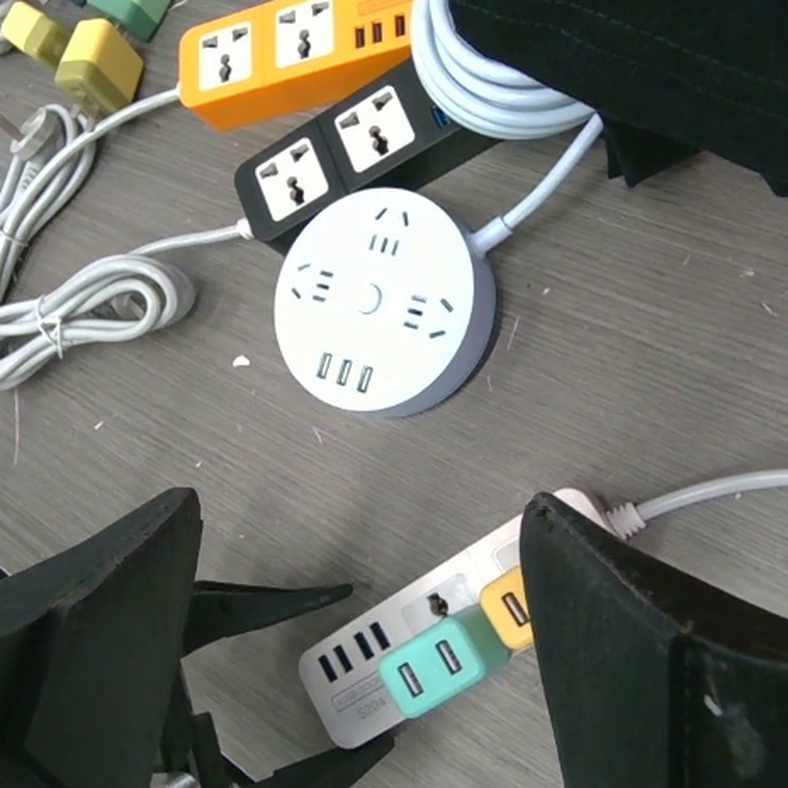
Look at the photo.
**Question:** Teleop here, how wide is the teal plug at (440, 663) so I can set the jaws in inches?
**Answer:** 1.1

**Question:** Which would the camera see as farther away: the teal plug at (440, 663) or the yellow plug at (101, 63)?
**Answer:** yellow plug

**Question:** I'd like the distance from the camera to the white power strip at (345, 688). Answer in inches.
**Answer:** 13.3

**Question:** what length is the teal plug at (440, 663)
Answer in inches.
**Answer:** 2.1

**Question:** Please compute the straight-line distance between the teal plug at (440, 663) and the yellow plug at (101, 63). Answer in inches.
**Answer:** 15.1

